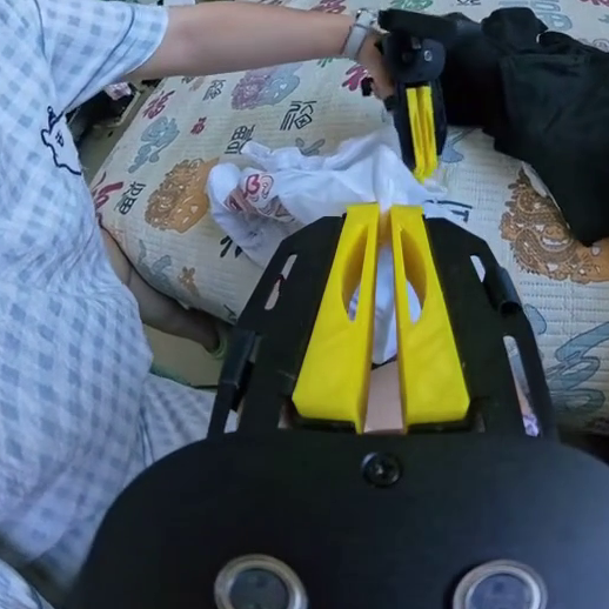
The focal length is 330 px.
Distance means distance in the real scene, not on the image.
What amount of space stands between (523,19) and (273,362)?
0.599 meters

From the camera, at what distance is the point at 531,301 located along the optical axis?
0.333 metres

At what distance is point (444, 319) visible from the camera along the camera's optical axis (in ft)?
0.245

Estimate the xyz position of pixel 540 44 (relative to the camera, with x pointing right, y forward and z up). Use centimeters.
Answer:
(36.5, 31.8, 40.5)

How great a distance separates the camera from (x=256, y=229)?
20.55 inches

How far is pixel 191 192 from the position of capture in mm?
673

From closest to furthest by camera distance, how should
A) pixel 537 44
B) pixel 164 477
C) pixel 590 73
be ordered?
pixel 164 477 → pixel 590 73 → pixel 537 44

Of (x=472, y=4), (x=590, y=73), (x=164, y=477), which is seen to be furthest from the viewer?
(x=472, y=4)

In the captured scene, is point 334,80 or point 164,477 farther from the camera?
point 334,80

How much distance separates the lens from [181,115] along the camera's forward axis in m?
0.800

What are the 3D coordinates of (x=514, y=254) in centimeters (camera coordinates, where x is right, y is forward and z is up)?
(26.0, 35.3, 5.2)

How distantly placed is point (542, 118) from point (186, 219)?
0.660 metres

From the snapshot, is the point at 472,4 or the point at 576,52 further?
the point at 472,4

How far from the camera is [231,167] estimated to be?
20.11 inches

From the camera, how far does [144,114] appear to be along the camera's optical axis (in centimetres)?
91.9

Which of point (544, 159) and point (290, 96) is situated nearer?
point (544, 159)

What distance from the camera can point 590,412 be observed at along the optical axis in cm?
32.3

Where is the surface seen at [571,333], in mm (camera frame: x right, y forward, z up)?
(311, 313, -54)

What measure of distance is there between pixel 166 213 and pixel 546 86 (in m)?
0.750

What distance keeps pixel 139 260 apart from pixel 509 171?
2.519 ft

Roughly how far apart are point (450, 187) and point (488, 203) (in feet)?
0.193

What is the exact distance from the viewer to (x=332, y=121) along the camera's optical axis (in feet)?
1.746

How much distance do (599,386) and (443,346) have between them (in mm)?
410
